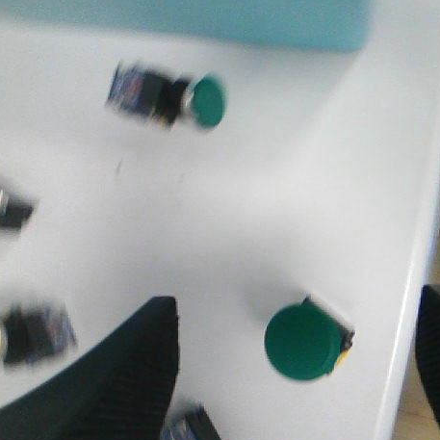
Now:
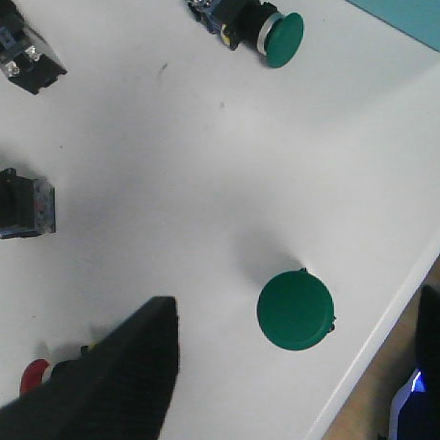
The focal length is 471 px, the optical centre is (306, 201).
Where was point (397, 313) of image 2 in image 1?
[413, 302]
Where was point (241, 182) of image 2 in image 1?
[224, 240]
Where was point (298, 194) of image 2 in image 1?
[279, 229]
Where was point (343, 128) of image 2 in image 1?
[295, 153]
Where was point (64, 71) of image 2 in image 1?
[34, 206]
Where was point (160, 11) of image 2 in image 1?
[97, 120]
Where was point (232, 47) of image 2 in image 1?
[170, 124]
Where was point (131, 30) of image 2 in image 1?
[79, 147]
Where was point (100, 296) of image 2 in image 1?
hidden
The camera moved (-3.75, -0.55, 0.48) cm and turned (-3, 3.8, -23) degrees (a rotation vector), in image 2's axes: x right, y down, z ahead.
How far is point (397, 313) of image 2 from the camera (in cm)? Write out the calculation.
In image 1: (413, 302)
Lens distortion: small
With the camera's turn undone = (413, 302) rotated by (3, -3.8, 23) degrees = (338, 303)
Disparity in x = 338 - 397 = -59 px
Pixels from centre = 338 - 306 = 32 px
Depth = (focal length * move right - pixels from centre * move ahead) / disparity = (471 * (-3.75) - 32 * 0.48) / (-59) = (-1766.25 - 15.36) / (-59) = -1781.61 / (-59) = 30.2 cm
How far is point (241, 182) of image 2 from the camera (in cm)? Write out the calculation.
In image 1: (224, 240)
Lens distortion: small
With the camera's turn undone = (224, 240) rotated by (3, -3.8, 23) degrees = (188, 174)
Disparity in x = 188 - 241 = -53 px
Pixels from centre = 188 - 306 = -118 px
Depth = (focal length * move right - pixels from centre * move ahead) / disparity = (471 * (-3.75) - (-118) * 0.48) / (-53) = (-1766.25 - (-56.64)) / (-53) = -1709.61 / (-53) = 32.3 cm
